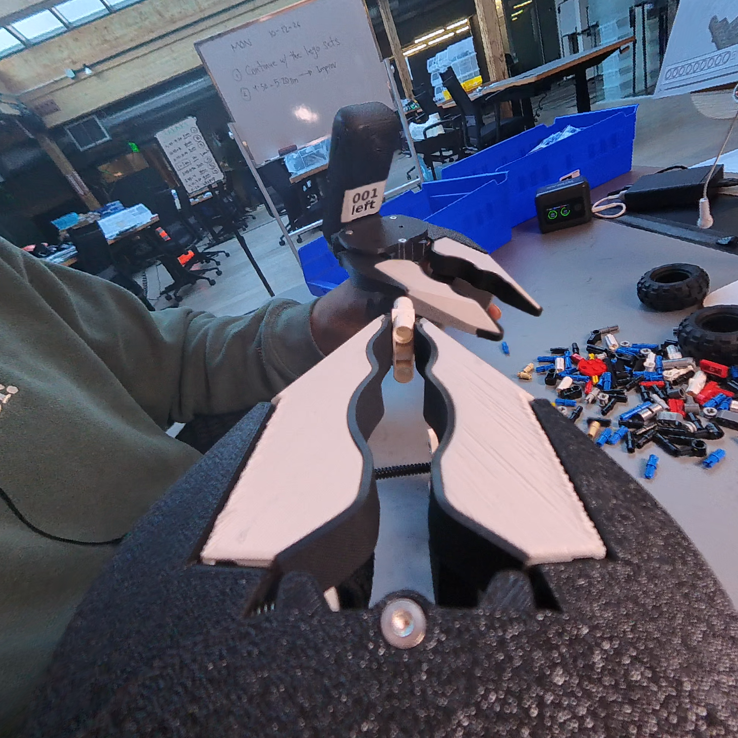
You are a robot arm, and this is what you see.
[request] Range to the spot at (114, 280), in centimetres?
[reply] 352.2 centimetres
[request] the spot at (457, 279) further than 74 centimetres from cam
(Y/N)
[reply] N
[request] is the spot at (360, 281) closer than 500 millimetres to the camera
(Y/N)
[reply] Y
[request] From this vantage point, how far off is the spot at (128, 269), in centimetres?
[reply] 446.8 centimetres
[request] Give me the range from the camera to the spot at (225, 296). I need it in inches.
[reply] 163.4 inches
